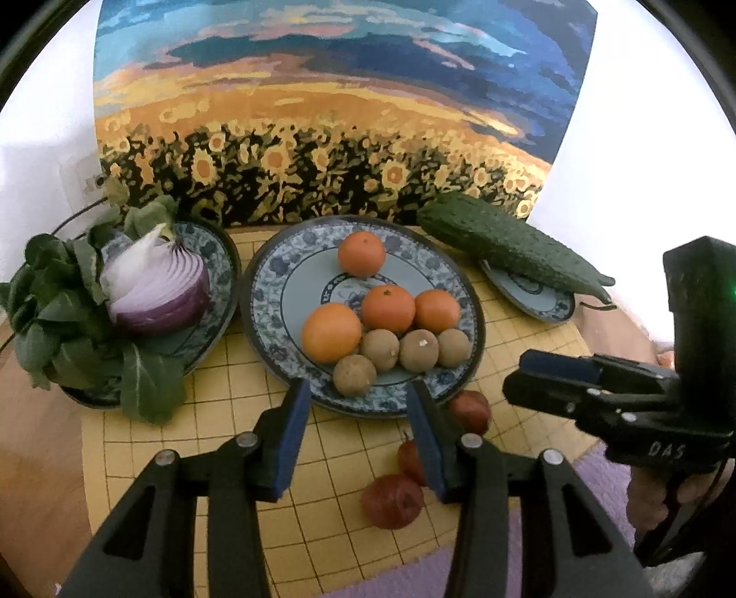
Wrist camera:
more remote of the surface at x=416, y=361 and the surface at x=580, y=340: the surface at x=580, y=340
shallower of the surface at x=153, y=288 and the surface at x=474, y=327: the surface at x=153, y=288
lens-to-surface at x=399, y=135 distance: 21.2 cm
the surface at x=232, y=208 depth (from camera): 22.5 cm
